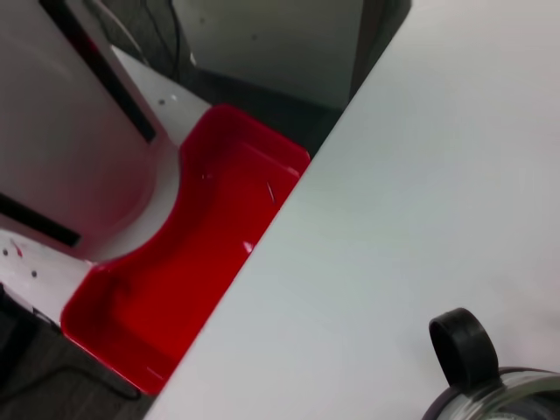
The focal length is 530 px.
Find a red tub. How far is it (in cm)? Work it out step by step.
Location: (176, 290)
Endpoints: (103, 363), (259, 124)
Apparent span = √((259 − 103)² + (363 − 124)²) = 285 px
Real span ≈ 37.0 cm
Distance = focal length × real span ÷ apparent span = 530 × 37.0 ÷ 285 = 68.8 cm
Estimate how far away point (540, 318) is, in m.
0.23
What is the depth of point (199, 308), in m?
0.73
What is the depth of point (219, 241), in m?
0.75
